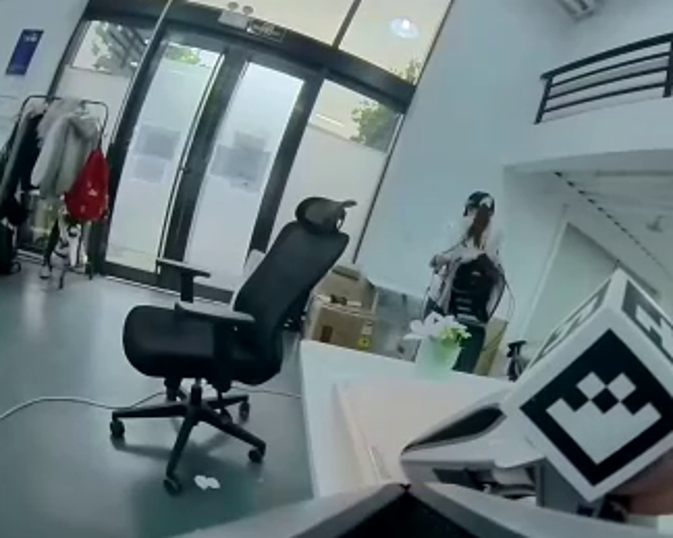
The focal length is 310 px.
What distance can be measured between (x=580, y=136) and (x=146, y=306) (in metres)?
3.233

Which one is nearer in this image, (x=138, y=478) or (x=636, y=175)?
(x=138, y=478)

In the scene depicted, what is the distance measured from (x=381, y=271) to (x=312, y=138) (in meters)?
1.440

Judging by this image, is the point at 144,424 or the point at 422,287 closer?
the point at 144,424

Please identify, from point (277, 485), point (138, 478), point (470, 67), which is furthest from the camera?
point (470, 67)

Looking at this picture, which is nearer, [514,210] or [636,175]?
[636,175]

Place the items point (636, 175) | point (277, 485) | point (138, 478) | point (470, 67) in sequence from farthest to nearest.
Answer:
point (470, 67)
point (636, 175)
point (277, 485)
point (138, 478)

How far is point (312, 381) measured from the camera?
0.466m

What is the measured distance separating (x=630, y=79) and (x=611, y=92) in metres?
0.202

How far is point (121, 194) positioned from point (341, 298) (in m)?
2.276

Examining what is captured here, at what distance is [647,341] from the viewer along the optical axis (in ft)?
0.265

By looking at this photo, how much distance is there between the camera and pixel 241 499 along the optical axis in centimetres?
95.0

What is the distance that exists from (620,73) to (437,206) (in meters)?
2.146

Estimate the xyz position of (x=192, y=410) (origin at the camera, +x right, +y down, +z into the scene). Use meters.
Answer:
(-0.593, 0.536, 1.141)

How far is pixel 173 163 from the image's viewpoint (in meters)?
2.827

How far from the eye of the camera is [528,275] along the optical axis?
3299 millimetres

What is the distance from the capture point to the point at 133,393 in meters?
1.357

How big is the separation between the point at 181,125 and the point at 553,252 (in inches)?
166.17

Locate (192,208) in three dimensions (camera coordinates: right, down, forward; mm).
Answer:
(-1350, -582, 2927)

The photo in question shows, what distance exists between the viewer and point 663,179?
1.879m

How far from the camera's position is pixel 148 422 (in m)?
1.200

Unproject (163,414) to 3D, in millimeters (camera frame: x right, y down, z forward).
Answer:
(-746, 572, 1171)

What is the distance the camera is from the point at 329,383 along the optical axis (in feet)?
1.536
